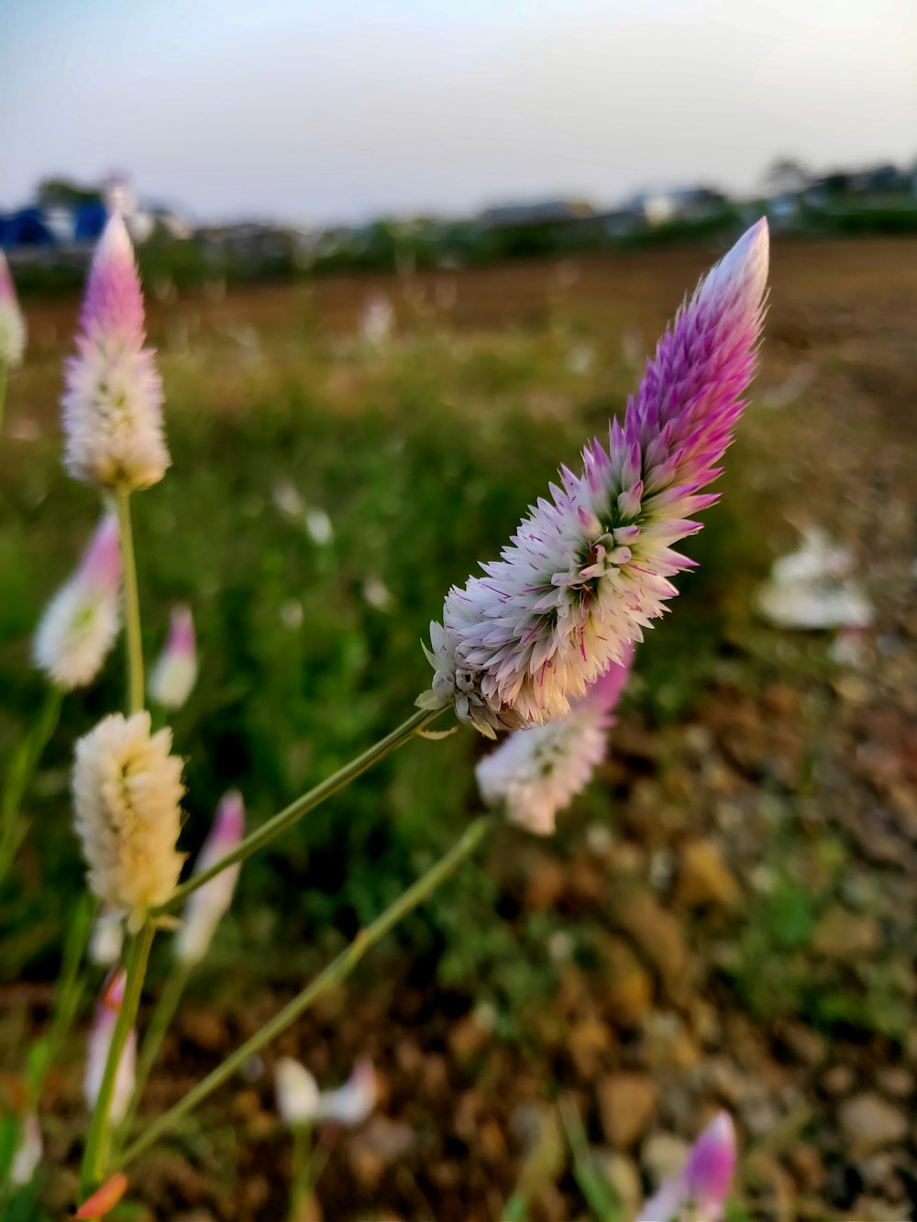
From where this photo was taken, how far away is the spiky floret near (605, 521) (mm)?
188 millimeters

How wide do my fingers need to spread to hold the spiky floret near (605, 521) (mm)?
22 millimeters

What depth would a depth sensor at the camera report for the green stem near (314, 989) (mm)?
269 millimeters

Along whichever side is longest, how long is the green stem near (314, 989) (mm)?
110 millimeters

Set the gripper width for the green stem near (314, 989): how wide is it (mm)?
3 millimeters

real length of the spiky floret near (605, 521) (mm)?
84 millimeters

